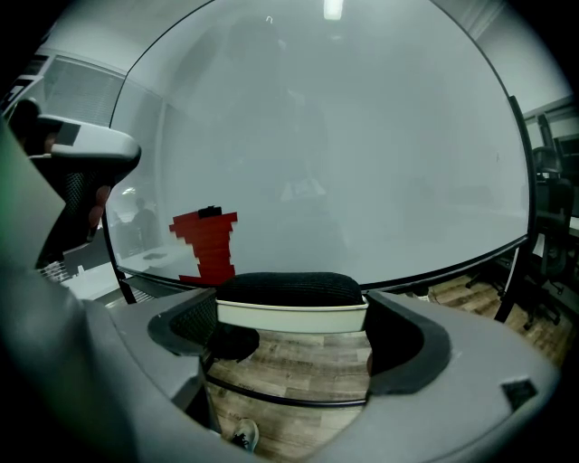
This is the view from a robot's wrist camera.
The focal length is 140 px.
**Question:** Give the depth of the eraser at (288, 307) relative to the camera. In cm, please. Roughly is fine.
**Answer:** 8 centimeters

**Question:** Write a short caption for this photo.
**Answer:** A gripper faces a large whiteboard with a patch of red on its lower left in a room with a wood-look floor.

**Question:** How far does the point at (392, 217) lie from the point of view of this shot? In cm, please. Roughly is fine.
**Answer:** 10 centimeters

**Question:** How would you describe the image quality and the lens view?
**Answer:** It is a wide fisheye view with dark corners, muted colours and a slightly soft look.

**Question:** Tell me if the whiteboard at (344, 136) is beyond 20 centimeters from the camera. Answer yes or no.
**Answer:** no

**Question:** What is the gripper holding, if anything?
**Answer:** A black and white whiteboard eraser

**Question:** What is the distance between the eraser at (288, 307) and the whiteboard at (344, 136), measured point to point? In cm, please. Roughly is fine.
**Answer:** 14 centimeters

